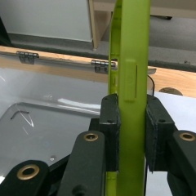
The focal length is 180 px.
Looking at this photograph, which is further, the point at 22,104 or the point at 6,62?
the point at 22,104

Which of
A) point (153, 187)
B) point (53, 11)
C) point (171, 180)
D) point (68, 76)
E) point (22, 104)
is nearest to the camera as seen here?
point (171, 180)

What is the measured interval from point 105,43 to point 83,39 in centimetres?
20.6

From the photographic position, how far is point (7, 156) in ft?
0.83

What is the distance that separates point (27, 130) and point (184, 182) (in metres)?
0.26

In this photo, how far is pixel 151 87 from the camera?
186 millimetres

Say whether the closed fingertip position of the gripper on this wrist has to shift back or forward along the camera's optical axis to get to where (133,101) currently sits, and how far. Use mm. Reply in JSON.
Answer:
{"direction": "back", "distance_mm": 22}

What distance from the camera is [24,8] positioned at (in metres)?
1.38

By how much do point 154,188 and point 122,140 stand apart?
15.6 centimetres

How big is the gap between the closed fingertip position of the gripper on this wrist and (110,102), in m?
0.02

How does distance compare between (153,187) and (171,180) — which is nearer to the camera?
(171,180)

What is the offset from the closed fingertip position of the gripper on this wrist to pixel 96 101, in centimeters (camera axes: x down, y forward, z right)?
(-0.2, 17.5, -2.2)

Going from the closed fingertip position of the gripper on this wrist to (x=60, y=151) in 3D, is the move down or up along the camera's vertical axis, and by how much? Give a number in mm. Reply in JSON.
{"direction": "down", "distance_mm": 68}

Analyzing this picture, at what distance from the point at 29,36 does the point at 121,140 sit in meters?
1.71

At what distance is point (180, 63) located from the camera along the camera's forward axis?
52.71 inches

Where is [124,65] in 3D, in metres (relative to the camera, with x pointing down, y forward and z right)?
(-0.017, 0.088, 0.013)

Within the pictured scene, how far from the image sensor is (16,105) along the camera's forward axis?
12.31 inches

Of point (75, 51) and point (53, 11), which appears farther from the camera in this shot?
point (75, 51)

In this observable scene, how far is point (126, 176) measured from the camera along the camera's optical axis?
0.301 feet

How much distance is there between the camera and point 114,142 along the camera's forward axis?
0.08m

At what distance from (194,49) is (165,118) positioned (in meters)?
1.65

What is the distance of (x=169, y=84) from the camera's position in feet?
1.15

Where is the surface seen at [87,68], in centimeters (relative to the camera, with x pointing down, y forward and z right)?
(-3.6, 22.3, -1.2)

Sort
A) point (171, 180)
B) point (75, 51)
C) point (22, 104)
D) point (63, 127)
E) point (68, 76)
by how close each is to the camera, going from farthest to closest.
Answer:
point (75, 51) > point (22, 104) > point (63, 127) > point (68, 76) > point (171, 180)

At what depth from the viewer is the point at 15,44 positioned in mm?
1560

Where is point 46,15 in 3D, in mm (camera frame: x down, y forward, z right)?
(-629, 1377, -389)

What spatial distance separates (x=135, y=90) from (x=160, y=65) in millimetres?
1351
